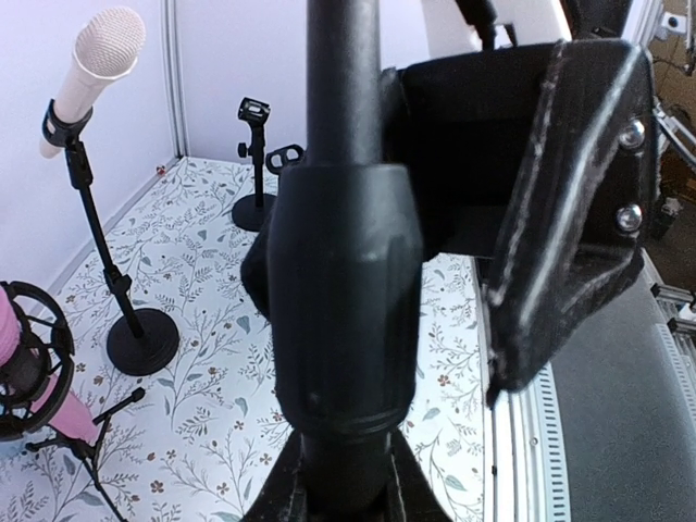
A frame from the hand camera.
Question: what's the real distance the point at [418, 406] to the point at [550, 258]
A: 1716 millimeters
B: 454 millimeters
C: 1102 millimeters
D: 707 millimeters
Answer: B

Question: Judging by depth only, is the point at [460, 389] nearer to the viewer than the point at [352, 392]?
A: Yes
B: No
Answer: B

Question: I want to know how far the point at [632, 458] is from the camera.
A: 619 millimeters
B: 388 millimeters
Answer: B

